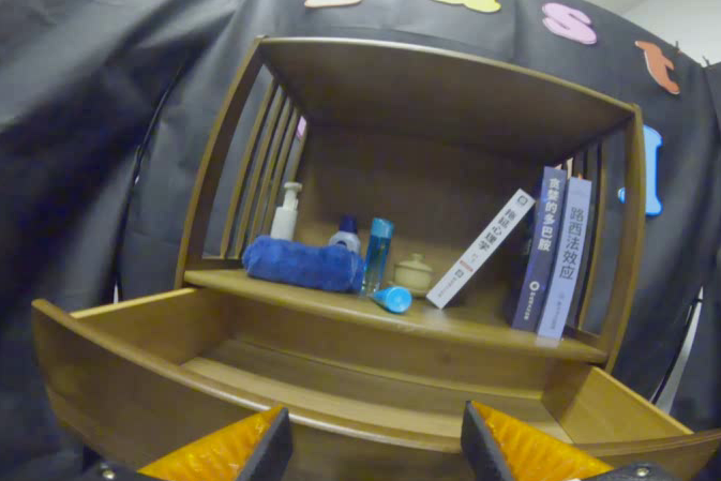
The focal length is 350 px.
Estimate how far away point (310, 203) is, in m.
0.717
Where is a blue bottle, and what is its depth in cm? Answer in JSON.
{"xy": [380, 229], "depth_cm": 61.9}
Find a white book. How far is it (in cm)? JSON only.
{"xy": [509, 216], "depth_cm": 51.6}
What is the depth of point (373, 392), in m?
0.412
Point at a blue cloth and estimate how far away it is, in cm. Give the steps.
Position in the image: (285, 261)
Endpoints: (242, 256), (363, 272)
Size in pixels = sqrt((363 - 242)**2 + (272 - 256)**2) = 122 px
True size ~ 17.1 cm
Distance = focal length * true size / size in pixels = 350 * 17.1 / 122 = 49.1 cm
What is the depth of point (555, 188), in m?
0.454
